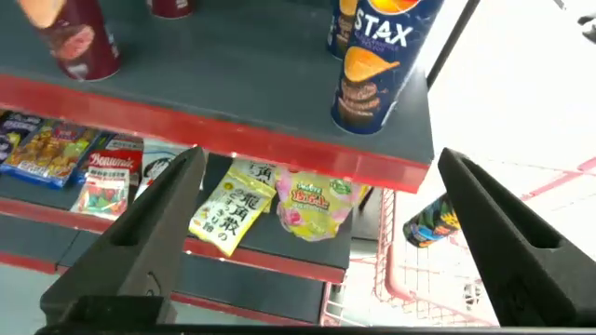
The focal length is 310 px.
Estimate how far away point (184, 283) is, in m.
1.011
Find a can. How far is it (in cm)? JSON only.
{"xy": [392, 21], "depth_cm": 23.9}
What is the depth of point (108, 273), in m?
0.067
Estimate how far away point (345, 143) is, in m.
0.334
